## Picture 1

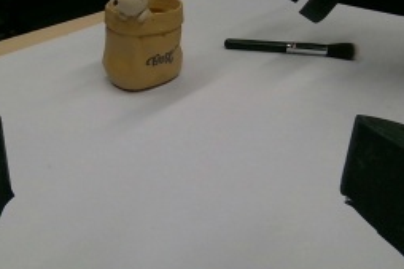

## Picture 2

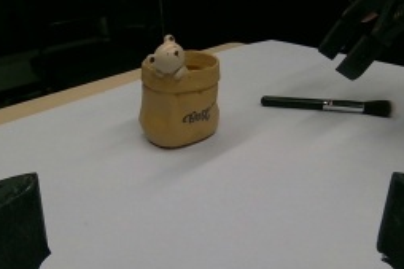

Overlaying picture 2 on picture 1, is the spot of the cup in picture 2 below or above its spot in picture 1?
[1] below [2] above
[1] below
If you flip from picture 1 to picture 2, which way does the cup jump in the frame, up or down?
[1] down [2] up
[1] down
